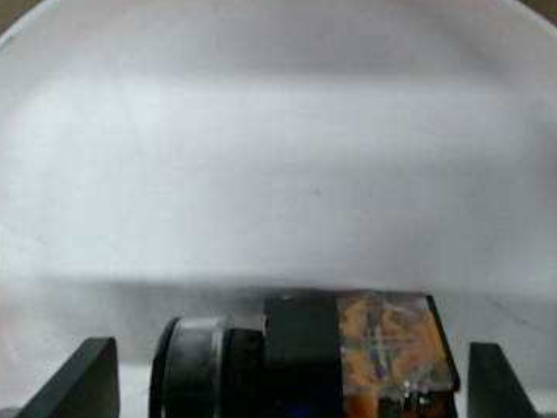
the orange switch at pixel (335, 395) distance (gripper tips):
3.7 centimeters
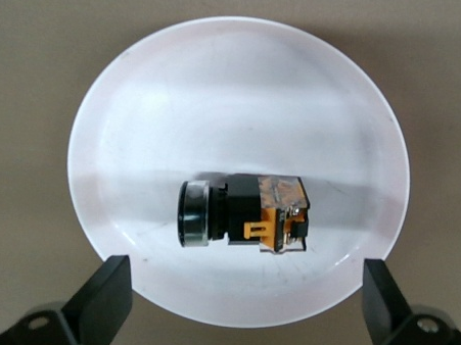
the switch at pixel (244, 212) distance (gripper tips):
3.9 centimeters
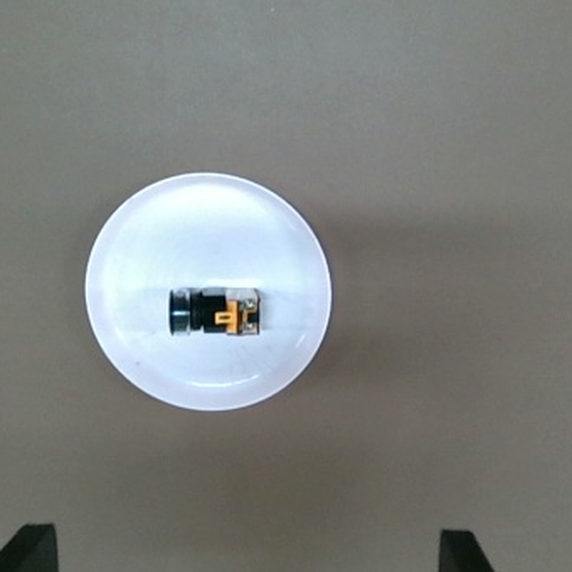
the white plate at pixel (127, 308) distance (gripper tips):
37.5 centimeters
